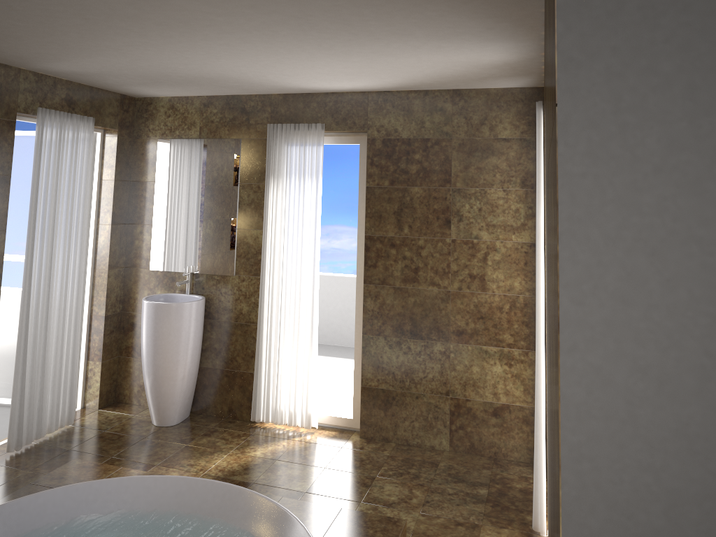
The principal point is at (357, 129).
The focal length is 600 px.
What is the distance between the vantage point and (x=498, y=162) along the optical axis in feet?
13.9

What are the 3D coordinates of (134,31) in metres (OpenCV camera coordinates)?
(-1.12, -0.49, 3.02)

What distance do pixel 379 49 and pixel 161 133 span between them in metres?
2.56

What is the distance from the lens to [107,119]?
4.83 m

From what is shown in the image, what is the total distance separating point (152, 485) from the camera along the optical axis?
316cm

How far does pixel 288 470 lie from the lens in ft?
12.3

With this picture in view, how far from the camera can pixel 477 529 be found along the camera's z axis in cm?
314

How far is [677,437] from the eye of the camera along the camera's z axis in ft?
1.44

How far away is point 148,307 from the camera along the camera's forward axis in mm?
4413

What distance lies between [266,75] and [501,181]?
1.78 meters

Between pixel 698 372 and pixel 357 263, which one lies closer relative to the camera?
pixel 698 372

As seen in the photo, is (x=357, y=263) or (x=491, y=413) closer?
(x=491, y=413)

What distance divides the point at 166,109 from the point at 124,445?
2508 mm

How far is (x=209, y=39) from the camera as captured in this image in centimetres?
315

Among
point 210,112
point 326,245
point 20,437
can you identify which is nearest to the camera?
point 20,437

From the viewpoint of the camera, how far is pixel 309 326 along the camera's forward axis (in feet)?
14.6

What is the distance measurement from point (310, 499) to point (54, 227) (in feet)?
8.14

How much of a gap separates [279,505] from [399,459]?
4.16 ft

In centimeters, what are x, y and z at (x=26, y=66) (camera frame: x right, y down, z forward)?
(-219, -41, 399)

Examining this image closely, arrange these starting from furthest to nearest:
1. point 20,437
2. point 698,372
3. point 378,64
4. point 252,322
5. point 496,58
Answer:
point 252,322 > point 20,437 > point 378,64 > point 496,58 > point 698,372

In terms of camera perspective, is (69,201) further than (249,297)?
No

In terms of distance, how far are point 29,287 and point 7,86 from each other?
134 centimetres

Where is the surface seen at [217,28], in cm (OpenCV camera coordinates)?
(-68, -49, 293)
